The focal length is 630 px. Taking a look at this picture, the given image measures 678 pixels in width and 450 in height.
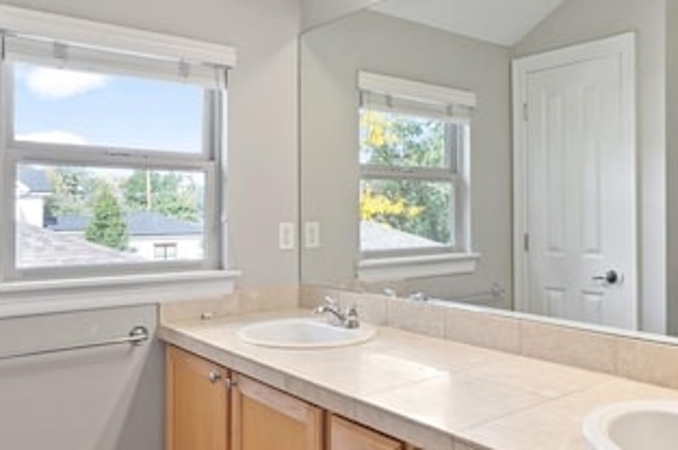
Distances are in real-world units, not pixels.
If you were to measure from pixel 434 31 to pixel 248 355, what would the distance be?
4.07 ft

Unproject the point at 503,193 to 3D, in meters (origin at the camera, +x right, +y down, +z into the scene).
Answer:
(0.51, -0.10, 1.87)

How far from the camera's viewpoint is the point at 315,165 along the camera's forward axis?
2682 millimetres

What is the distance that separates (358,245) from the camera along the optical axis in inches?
99.4

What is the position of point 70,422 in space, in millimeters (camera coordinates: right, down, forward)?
(-885, 678, 2364)

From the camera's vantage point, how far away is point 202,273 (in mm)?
2561

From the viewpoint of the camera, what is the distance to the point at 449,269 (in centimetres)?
214

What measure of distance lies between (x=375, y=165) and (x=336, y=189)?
0.74 ft

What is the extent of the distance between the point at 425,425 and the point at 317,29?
6.26ft

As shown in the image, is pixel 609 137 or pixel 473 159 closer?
pixel 609 137

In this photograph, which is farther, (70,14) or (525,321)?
(70,14)

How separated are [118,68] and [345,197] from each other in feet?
3.05

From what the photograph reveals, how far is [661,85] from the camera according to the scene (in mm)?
1422

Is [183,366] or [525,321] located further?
[183,366]

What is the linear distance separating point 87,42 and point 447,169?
1.30 meters

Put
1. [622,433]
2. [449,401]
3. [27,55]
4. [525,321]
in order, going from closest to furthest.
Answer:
1. [622,433]
2. [449,401]
3. [525,321]
4. [27,55]

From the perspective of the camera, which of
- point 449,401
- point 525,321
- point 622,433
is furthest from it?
point 525,321

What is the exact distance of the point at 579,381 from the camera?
4.77 feet

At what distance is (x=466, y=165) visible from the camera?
6.72 feet

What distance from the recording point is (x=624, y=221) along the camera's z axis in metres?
1.51

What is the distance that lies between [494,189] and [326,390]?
2.69ft

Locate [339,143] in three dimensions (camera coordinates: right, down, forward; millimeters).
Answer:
(21, -330, 2587)

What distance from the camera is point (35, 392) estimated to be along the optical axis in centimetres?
231
